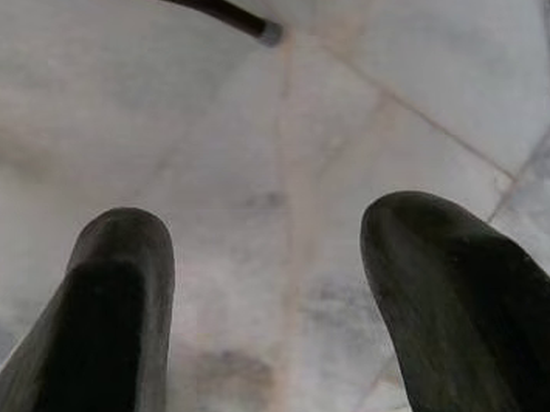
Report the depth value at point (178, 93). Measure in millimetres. 688
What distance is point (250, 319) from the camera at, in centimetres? 66.7
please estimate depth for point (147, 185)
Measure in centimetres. 67.3
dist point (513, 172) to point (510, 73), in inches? 4.5
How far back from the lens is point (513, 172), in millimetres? 726
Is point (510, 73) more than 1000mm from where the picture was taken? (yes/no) no
